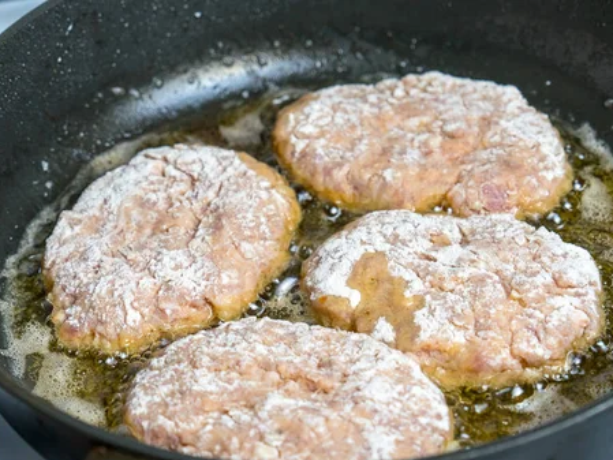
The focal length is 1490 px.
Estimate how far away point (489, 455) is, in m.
0.412
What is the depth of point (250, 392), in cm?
47.5
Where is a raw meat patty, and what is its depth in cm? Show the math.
Position in the image: (287, 397)
Opposite edges: (131, 389), (445, 406)
Size in the image = sqrt((445 - 131)^2 + (406 - 389)^2) = 314 px
Actual size: about 10.0 cm
Distance from the camera = focal length * actual size / size in the image = 1490 * 10.0 / 314 = 47.5 cm
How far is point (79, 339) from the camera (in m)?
0.516
